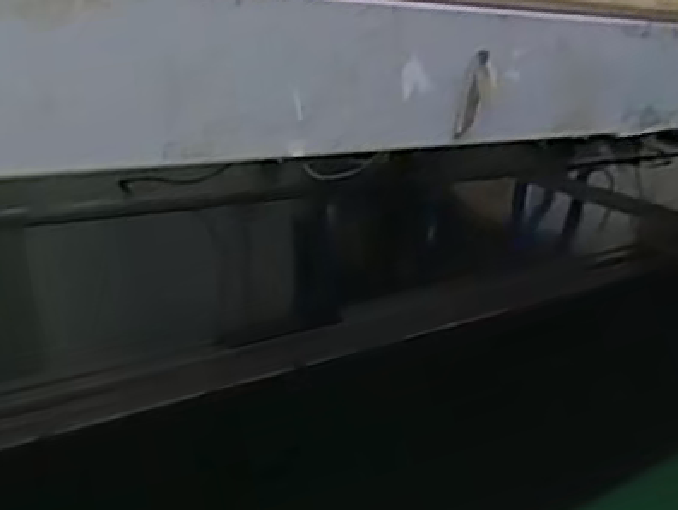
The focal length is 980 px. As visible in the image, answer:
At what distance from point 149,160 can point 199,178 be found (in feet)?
4.508

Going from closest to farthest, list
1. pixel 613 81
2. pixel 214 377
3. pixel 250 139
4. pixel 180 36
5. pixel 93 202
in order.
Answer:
pixel 180 36 < pixel 250 139 < pixel 613 81 < pixel 214 377 < pixel 93 202

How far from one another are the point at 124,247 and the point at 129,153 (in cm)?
251.0

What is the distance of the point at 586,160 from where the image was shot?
8.390 ft

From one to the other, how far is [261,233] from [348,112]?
1.556m

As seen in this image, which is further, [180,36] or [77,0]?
[180,36]

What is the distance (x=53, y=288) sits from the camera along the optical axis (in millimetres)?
2645

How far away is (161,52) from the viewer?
0.853 feet

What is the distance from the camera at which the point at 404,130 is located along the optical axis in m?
0.339

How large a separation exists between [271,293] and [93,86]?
1.665 m

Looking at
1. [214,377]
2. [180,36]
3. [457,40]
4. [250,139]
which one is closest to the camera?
[180,36]

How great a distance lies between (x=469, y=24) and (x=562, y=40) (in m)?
0.065

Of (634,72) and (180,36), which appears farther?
(634,72)

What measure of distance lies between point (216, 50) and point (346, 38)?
50 mm

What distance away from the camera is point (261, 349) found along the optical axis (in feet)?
3.267

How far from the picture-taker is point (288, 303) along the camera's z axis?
6.511 ft

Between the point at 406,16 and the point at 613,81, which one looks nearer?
the point at 406,16

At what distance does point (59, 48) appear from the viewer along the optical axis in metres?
0.239

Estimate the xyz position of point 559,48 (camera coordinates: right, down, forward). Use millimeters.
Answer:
(86, -81, 393)

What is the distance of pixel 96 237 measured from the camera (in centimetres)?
260.5

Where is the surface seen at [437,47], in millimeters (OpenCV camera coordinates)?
(33, -70, 335)

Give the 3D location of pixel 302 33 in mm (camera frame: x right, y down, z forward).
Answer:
(-11, -66, 291)

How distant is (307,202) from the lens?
1.845 m
